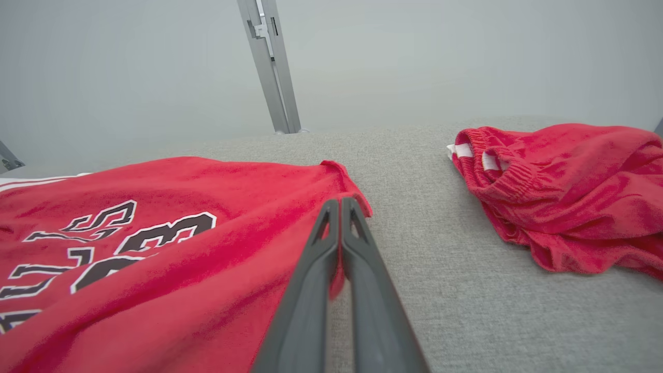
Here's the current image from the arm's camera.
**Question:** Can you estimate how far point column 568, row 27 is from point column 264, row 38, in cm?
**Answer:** 64.9

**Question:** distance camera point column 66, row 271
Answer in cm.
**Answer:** 17.4

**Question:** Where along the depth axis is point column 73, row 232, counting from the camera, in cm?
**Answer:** 21.7

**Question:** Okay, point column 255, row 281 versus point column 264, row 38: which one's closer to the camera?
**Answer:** point column 255, row 281

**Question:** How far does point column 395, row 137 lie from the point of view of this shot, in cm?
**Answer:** 34.4

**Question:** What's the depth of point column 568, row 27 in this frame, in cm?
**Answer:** 50.5

